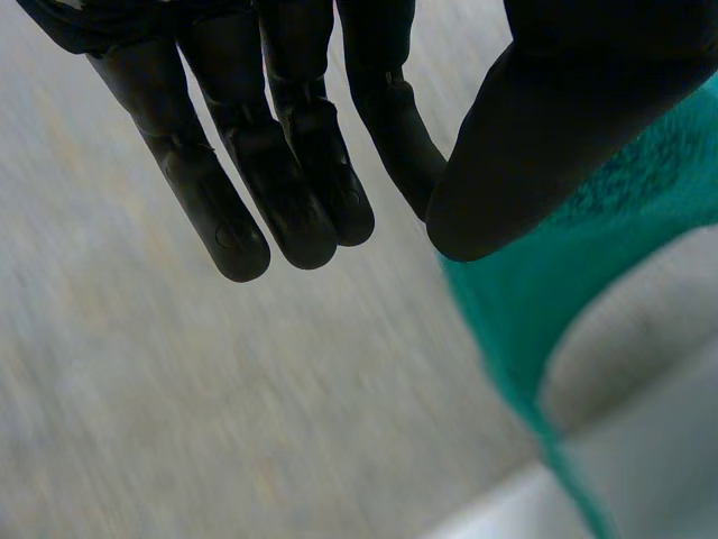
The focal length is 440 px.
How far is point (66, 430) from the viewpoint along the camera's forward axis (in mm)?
495

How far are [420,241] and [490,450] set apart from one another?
0.275 metres

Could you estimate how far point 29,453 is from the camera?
48.9 centimetres

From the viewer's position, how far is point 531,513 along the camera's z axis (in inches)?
18.78

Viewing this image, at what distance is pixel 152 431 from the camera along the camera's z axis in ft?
1.654

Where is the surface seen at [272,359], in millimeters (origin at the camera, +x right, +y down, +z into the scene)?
(-104, 102, 521)

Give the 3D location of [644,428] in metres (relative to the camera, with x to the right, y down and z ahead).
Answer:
(0.340, 0.185, 0.521)

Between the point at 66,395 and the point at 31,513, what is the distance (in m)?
0.132

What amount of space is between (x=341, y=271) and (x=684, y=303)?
18.22 inches

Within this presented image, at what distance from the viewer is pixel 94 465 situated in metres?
0.496

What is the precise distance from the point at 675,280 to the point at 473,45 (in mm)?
409

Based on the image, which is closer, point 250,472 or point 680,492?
point 680,492

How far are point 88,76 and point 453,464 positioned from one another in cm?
63.7

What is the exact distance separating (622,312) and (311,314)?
40.3cm

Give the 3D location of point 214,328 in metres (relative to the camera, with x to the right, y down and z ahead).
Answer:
(-0.170, 0.065, 0.515)

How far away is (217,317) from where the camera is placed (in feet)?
1.693

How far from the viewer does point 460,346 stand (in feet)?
1.794

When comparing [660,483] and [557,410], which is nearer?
[660,483]

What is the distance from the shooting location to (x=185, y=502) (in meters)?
0.504

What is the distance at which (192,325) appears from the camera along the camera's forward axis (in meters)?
0.513
